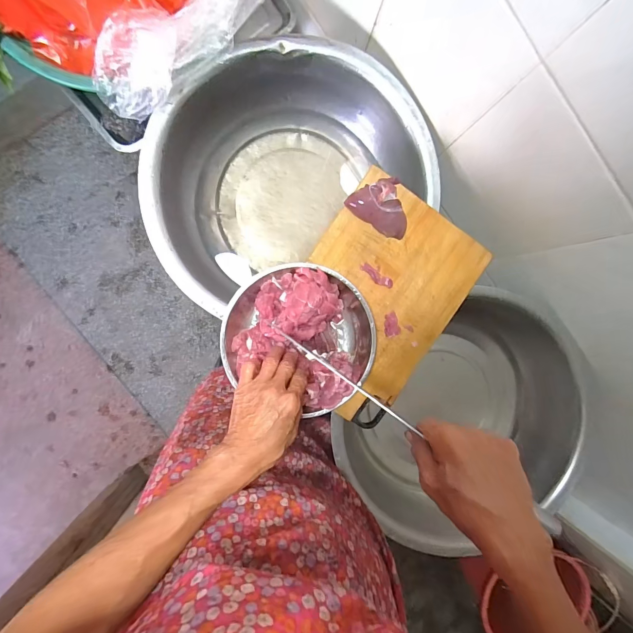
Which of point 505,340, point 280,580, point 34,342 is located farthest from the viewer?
point 34,342

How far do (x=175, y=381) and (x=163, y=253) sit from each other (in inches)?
30.16

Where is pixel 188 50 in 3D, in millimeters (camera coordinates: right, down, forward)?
(-166, -347, 451)

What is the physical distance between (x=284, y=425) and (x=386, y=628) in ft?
0.662

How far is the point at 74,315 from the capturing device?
3.579ft

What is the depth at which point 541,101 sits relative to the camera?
0.371 meters

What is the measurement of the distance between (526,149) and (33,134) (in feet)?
4.403

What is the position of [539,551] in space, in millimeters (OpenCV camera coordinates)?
(165, 174, 256)

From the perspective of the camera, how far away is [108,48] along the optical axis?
44.0 centimetres

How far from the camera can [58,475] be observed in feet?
3.740

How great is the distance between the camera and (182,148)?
1.718 ft

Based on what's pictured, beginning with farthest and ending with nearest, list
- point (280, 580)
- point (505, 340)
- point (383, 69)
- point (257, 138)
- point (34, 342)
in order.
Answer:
point (34, 342) > point (505, 340) > point (257, 138) > point (383, 69) > point (280, 580)

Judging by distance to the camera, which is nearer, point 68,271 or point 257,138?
point 257,138

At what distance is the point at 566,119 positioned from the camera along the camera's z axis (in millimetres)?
357

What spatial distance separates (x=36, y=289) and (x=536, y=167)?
1.328 meters

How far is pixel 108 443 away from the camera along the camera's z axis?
1.132m

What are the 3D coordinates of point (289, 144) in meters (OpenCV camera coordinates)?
(-0.049, -0.307, 0.616)

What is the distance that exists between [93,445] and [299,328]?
105.0 centimetres

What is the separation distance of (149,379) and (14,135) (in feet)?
2.757

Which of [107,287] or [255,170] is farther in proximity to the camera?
[107,287]

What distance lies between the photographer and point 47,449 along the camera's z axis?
113.5 cm

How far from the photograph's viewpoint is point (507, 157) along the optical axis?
0.463 meters

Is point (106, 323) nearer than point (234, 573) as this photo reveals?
No
